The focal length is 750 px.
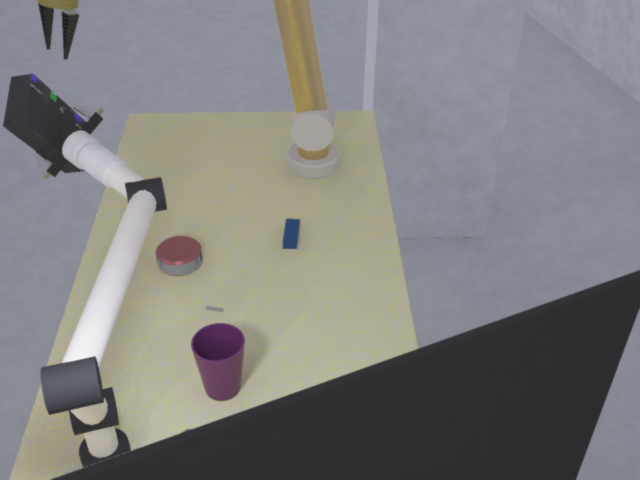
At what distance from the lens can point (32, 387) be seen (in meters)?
2.319

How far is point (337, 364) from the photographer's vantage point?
1228 millimetres

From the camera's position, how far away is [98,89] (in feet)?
12.649

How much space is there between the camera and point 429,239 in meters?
2.905

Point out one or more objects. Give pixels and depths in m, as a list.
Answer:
- block (291, 233): 1.475 m
- can (179, 255): 1.388 m

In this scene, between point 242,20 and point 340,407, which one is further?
point 242,20

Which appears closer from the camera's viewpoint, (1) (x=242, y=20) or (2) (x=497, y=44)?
(2) (x=497, y=44)

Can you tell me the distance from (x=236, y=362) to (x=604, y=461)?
4.707 ft

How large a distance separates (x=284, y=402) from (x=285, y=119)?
137.1cm

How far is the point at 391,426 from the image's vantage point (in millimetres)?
628

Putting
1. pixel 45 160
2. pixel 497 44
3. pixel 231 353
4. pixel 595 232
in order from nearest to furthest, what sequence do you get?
pixel 231 353 → pixel 45 160 → pixel 497 44 → pixel 595 232

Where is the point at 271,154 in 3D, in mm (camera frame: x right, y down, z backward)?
(-111, -196, -1728)

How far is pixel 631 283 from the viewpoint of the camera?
662mm

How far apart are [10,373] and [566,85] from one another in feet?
9.838

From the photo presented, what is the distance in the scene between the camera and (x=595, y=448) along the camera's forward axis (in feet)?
7.073

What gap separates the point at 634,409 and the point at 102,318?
1868 mm

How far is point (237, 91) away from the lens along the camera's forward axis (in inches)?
151.48

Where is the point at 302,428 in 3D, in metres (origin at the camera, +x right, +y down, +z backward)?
(-0.013, 0.144, -0.575)
